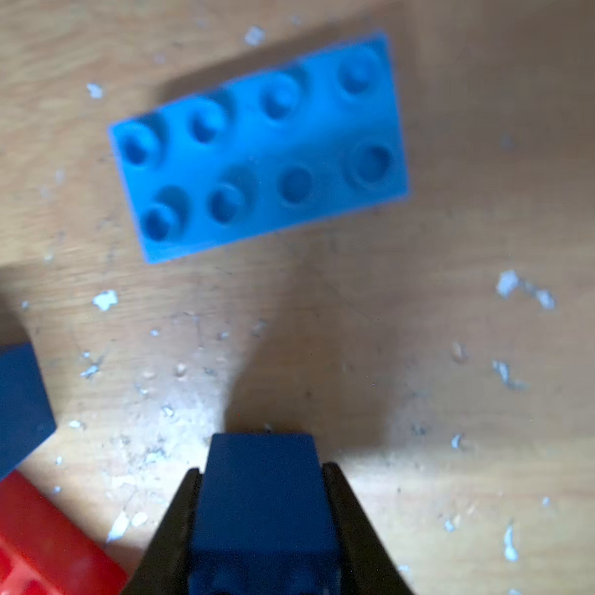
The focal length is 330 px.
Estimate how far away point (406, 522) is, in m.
0.107
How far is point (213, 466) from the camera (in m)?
0.089
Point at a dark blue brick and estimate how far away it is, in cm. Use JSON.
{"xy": [276, 151], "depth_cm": 7.4}
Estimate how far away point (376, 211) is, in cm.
9.1
